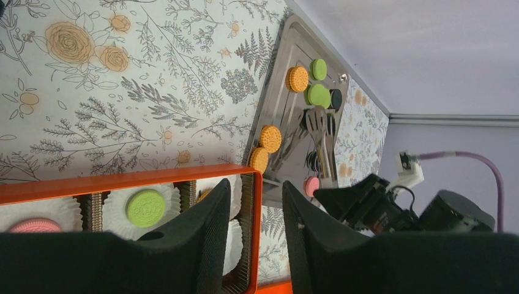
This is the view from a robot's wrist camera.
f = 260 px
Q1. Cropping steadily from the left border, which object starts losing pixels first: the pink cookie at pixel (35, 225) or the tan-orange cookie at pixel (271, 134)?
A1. the pink cookie

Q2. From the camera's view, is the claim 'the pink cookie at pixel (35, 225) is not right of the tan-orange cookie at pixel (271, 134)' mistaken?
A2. no

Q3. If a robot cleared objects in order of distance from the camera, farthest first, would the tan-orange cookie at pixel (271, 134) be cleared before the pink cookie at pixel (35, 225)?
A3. yes

